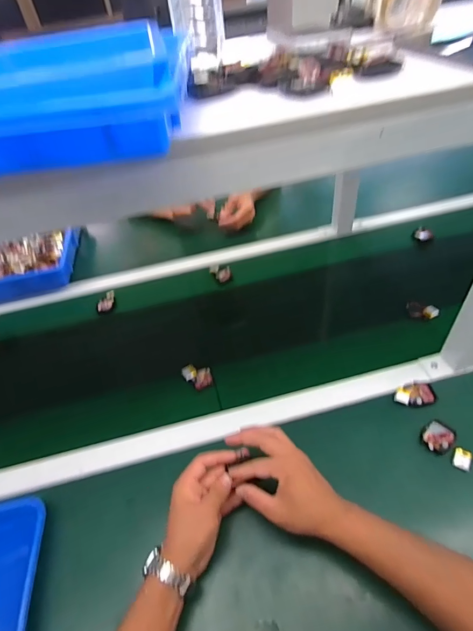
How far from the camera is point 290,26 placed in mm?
2129

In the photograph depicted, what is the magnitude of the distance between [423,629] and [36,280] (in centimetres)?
88.1

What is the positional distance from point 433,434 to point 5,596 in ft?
1.869

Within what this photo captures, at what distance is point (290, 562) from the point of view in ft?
1.371

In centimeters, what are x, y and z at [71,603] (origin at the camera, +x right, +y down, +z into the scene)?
(-20.3, 35.5, 43.8)

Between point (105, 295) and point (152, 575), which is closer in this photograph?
point (152, 575)

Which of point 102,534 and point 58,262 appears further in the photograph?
point 58,262

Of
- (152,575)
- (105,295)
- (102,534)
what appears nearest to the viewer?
(152,575)

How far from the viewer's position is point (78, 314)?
0.759 metres

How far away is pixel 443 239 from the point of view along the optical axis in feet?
2.554

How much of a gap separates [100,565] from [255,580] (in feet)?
0.696

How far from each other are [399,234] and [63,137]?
2.533 feet

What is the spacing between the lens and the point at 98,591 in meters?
0.456

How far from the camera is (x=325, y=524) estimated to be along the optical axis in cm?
38.3

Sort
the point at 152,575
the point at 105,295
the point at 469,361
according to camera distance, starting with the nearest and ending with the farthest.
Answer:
the point at 152,575 < the point at 469,361 < the point at 105,295

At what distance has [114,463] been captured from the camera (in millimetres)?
538

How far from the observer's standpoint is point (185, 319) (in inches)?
35.13

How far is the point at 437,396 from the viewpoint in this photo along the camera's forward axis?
542 millimetres

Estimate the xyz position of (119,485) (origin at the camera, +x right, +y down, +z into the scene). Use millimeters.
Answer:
(-171, 248, 520)

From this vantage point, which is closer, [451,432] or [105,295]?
[451,432]

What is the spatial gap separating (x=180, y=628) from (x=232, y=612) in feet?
0.189

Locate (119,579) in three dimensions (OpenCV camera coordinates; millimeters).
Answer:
(-155, 349, 471)

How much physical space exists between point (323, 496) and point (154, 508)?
10.36 inches
